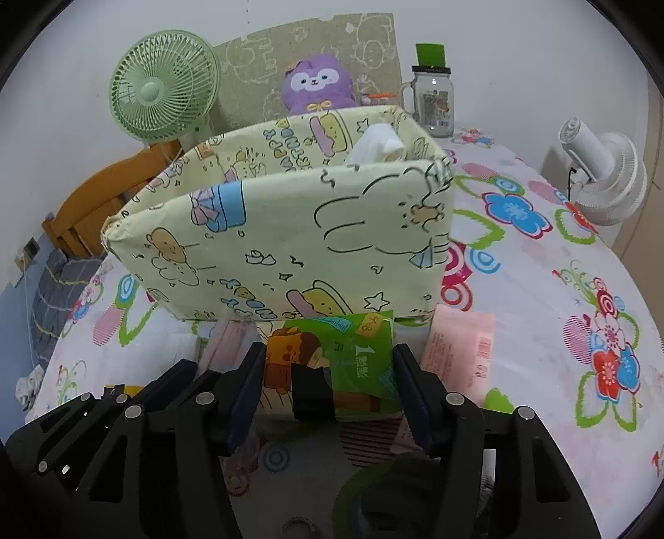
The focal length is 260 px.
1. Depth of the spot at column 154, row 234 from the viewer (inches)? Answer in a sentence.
The spot at column 154, row 234 lies at roughly 4.1 inches from the camera.
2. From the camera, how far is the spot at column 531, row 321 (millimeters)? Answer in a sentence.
The spot at column 531, row 321 sits 129 millimeters from the camera.
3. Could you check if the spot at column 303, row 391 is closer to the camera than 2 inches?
no
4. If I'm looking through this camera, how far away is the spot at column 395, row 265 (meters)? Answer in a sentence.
In this image, the depth of the spot at column 395, row 265 is roughly 0.114 meters.
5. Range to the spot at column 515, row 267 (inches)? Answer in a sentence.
The camera sees the spot at column 515, row 267 at a depth of 6.3 inches.
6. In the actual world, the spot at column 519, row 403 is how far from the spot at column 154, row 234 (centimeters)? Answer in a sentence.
A string stretched from the spot at column 519, row 403 to the spot at column 154, row 234 would measure 21.1 centimeters.
